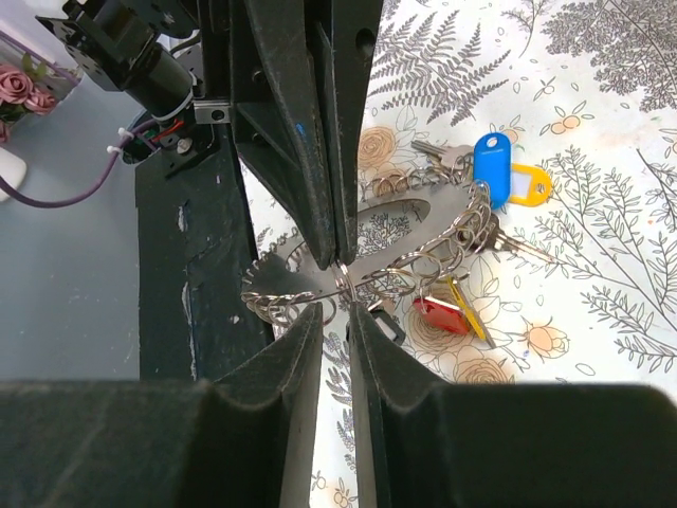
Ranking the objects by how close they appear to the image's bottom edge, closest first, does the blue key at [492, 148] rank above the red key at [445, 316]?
no

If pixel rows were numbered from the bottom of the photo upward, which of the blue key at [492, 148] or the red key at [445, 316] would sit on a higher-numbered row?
the blue key

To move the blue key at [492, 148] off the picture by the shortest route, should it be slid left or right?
right

